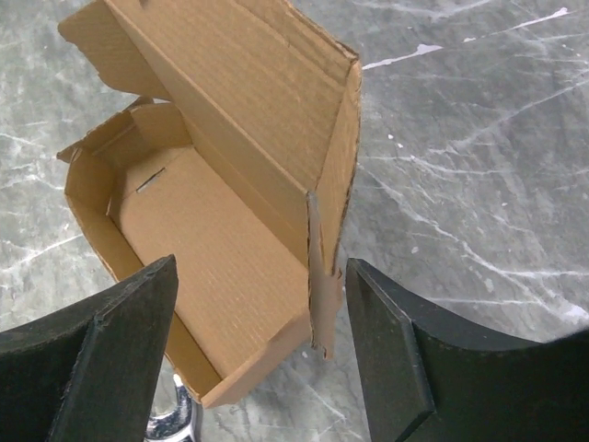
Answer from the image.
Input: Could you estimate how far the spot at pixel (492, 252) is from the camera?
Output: 28.9 cm
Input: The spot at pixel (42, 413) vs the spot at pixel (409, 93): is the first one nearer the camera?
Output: yes
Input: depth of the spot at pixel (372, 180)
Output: 31.2 cm
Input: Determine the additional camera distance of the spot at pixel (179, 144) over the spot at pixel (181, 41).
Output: 16.2 cm
